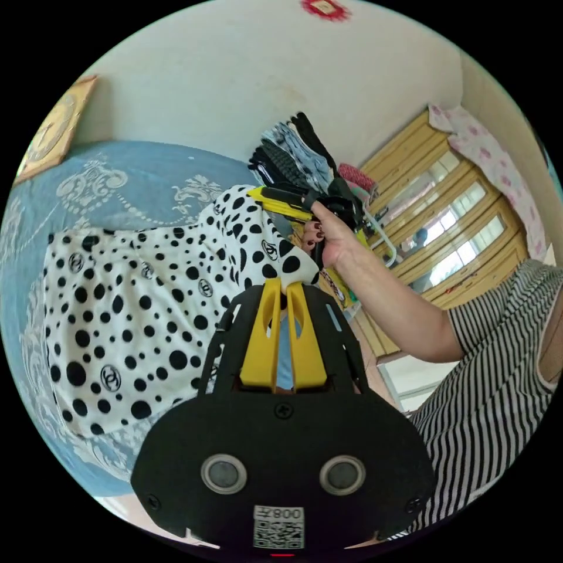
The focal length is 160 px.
(1) Which one is closer up, point [243, 151] or point [314, 350]? Answer in JSON.
Solution: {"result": "point [314, 350]"}
(2) How far is point [329, 343] from point [387, 394] (inches)? Answer in JSON.
Solution: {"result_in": 108.3}
(3) how far point [314, 350] from point [417, 245]
In inches, please. Answer in JSON.
Solution: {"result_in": 84.9}
(4) What distance separates point [329, 343] from the camera (inches)? Answer in JSON.
Solution: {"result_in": 3.0}
(5) What depth does the camera see point [417, 245] at (inches)? Answer in JSON.
Solution: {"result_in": 59.1}
(6) For this image, determine the depth of point [245, 332]. In inches, please. Answer in JSON.
Solution: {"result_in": 3.2}
